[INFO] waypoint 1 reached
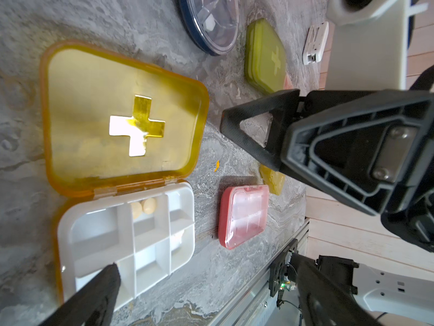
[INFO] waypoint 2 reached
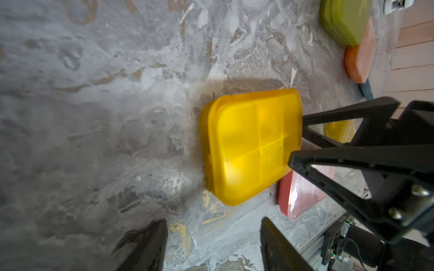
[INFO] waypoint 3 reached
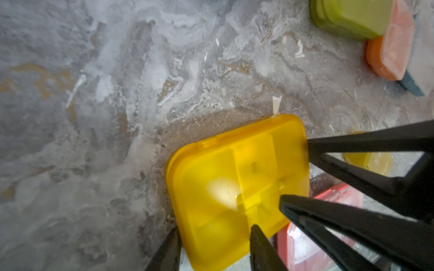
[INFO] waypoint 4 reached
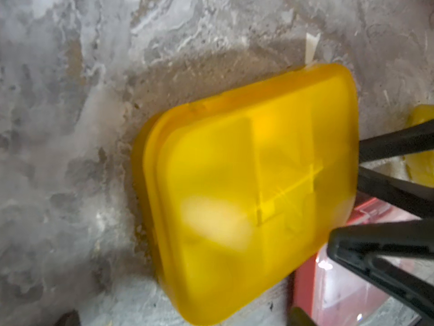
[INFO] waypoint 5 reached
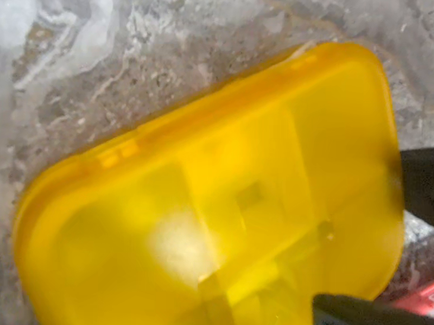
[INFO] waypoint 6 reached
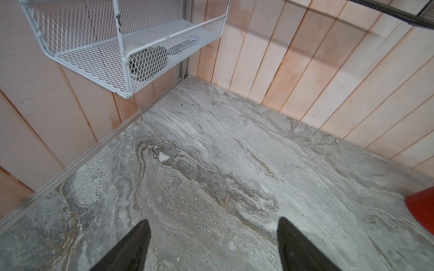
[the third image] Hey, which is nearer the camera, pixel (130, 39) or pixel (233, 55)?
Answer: It's pixel (130, 39).
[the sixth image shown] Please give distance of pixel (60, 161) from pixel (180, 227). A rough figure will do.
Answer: Best guess: 215 mm.
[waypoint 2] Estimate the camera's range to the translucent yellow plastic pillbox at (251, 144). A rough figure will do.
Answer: The translucent yellow plastic pillbox at (251, 144) sits about 102 mm away.
